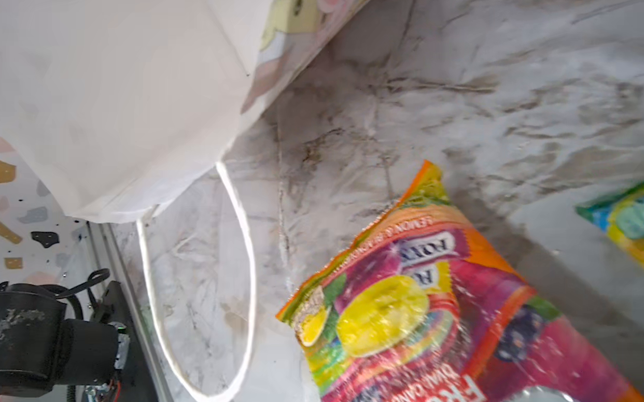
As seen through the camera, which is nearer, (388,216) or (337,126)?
(388,216)

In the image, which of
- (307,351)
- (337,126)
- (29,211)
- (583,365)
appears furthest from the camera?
(29,211)

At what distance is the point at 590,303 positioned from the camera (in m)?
0.17

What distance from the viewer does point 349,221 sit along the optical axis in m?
0.26

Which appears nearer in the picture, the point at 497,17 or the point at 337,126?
the point at 497,17

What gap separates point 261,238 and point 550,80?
0.22 metres

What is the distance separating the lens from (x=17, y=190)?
19.57 inches

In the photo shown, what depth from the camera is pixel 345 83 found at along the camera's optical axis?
31.1 centimetres

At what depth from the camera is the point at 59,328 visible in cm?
30.4

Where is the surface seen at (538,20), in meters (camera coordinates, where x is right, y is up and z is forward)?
(0.124, 0.097, 0.234)

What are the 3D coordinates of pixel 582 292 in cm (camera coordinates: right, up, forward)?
(11.5, -4.0, 17.0)

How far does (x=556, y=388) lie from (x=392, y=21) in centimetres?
26.3

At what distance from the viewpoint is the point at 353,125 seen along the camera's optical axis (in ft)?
0.94

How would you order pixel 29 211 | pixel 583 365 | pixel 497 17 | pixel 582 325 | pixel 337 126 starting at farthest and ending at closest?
pixel 29 211 → pixel 337 126 → pixel 497 17 → pixel 582 325 → pixel 583 365

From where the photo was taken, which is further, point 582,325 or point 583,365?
point 582,325

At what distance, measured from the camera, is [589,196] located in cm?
18.4

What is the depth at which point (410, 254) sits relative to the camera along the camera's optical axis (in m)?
0.18

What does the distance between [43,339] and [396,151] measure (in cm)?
33.6

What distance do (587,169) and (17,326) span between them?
41.3 centimetres

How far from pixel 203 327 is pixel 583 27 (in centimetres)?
32.8

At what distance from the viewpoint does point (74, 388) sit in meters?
0.39

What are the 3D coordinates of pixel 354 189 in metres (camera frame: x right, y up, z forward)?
(0.022, 0.007, 0.264)

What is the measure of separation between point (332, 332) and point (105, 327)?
29.1cm
